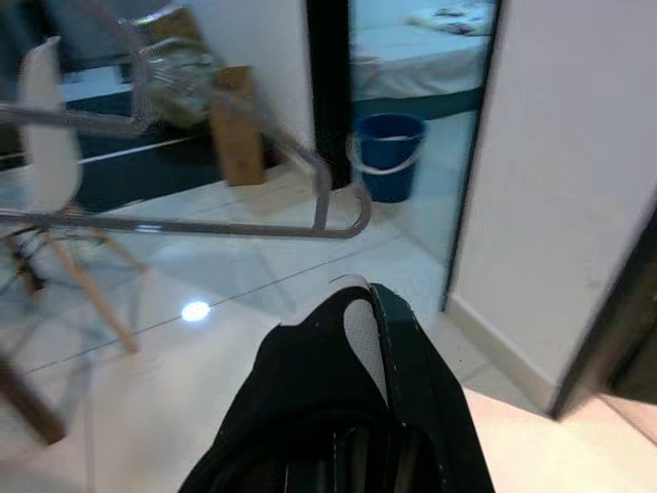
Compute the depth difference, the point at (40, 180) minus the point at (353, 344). 815 millimetres
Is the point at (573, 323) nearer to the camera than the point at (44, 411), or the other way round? The point at (573, 323)
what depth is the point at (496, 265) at 900 millimetres
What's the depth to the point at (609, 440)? 879 millimetres
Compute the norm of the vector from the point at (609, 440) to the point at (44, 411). 1211 millimetres
